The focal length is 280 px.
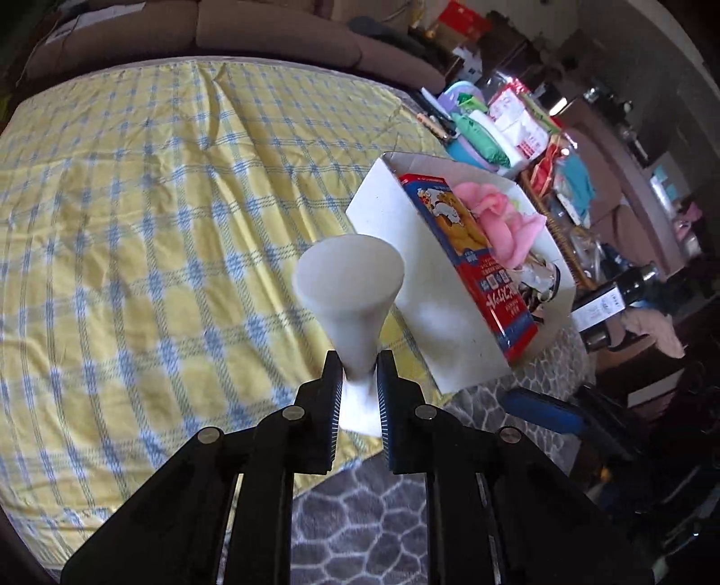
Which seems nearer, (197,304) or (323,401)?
(323,401)

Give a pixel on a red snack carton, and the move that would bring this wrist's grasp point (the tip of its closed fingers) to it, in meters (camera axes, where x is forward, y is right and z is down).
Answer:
(468,257), offset (0.054, 0.078, -0.059)

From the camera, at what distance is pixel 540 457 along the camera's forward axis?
2.10 inches

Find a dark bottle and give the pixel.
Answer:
(617,302)

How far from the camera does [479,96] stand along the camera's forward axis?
56.2 centimetres

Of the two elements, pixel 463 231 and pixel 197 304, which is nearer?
pixel 197 304

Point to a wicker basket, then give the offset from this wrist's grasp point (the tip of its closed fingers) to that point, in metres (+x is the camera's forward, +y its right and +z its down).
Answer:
(560, 237), offset (0.298, 0.392, -0.141)

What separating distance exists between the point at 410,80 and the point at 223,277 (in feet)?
4.444

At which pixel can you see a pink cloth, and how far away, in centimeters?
(504, 221), 24.9 centimeters

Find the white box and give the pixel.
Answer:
[405,252]

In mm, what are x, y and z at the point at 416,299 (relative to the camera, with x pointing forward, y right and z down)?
(211, 45, 6)

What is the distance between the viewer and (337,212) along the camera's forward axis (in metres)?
0.251

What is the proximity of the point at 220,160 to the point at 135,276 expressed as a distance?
0.129 meters

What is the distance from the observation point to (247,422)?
0.453ft

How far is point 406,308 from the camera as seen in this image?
0.729 ft

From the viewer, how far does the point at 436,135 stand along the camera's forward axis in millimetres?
487

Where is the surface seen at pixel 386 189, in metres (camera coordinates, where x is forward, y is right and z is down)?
(0.203, 0.022, -0.079)

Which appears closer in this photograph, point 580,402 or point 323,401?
point 323,401

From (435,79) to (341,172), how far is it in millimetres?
1342

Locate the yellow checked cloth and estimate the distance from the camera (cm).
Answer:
[135, 225], 14.9 cm

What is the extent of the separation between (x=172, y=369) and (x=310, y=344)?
0.090 meters

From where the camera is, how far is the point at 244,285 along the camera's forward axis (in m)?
0.175

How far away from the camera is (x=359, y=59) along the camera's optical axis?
81.8cm
